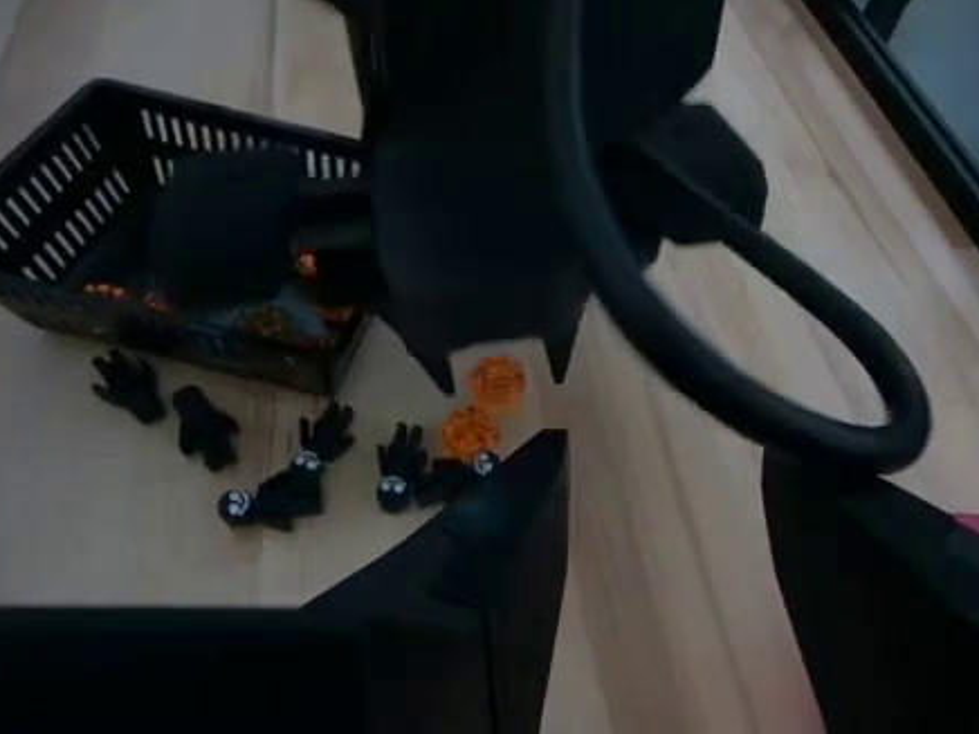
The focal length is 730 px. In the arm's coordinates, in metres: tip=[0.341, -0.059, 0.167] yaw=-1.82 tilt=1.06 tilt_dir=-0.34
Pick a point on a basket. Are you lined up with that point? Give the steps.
Basket: at (70, 191)
Going straight down, the gripper lands at: (540, 720)
Gap right in the image ≈ -0.206 m
Gap up in the image ≈ 0.174 m
Image right, in the arm's axes = (cos(yaw), sin(yaw)) = (cos(-1.82), sin(-1.82)) = (-0.247, -0.969)
Image up, in the arm's axes = (-sin(yaw), cos(yaw)) = (0.969, -0.247)
Move = gap right * image right + gap up * image up = -0.206 * (-0.247, -0.969) + 0.174 * (0.969, -0.247) = (0.219, 0.157) m
Target = tip + move = (0.341, -0.059) + (0.219, 0.157) = (0.560, 0.098) m
Length of the move = sqrt(0.219^2 + 0.157^2) = 0.269 m
Lined up (within 0.02 m)? 0.269 >= 0.02, so no
